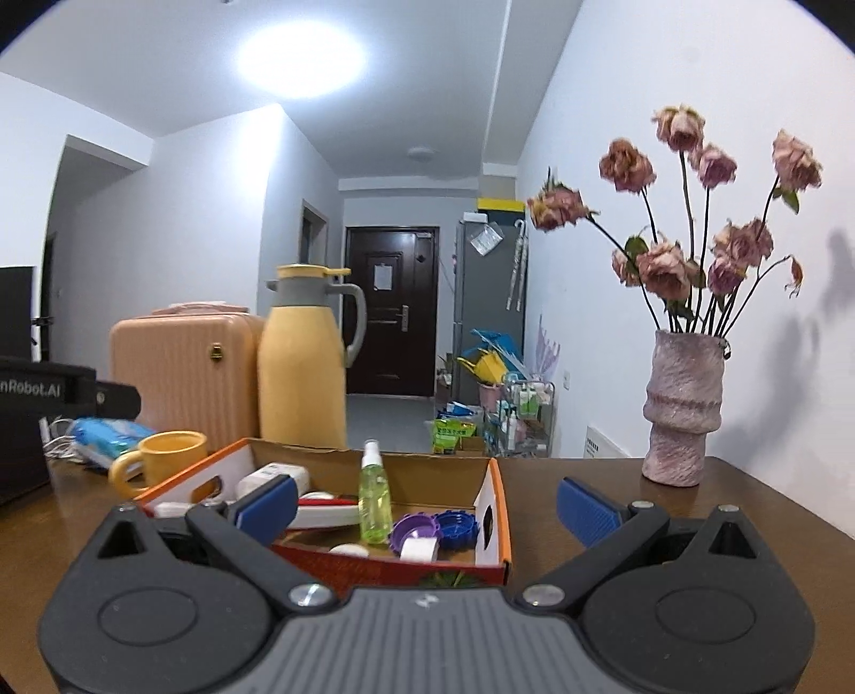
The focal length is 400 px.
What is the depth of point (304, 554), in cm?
25.7
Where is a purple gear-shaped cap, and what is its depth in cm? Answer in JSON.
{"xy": [414, 523], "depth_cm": 37.0}
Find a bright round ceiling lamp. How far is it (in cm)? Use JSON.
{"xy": [295, 58], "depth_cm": 187.4}
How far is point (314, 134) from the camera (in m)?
3.088
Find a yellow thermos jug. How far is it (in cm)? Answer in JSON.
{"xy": [304, 360], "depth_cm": 55.3}
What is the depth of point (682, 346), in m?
0.497
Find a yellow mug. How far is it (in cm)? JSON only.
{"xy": [164, 454], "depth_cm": 39.5}
